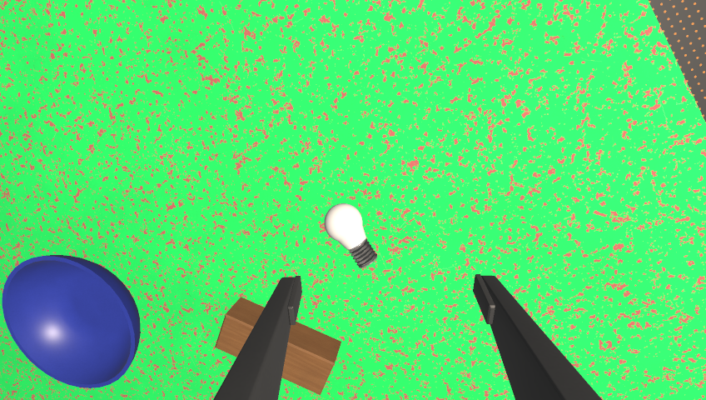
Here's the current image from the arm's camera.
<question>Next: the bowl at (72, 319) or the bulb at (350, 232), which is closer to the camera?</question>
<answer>the bulb</answer>
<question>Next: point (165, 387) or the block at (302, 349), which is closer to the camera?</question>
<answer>the block at (302, 349)</answer>
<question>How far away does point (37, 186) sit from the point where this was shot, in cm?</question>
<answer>roughly 27.5 centimetres</answer>
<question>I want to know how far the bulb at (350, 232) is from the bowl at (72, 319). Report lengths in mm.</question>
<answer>roughly 237 millimetres</answer>
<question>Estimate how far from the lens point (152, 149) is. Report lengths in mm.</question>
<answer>roughly 252 millimetres</answer>
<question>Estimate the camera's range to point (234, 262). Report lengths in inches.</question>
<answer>roughly 10.4 inches</answer>
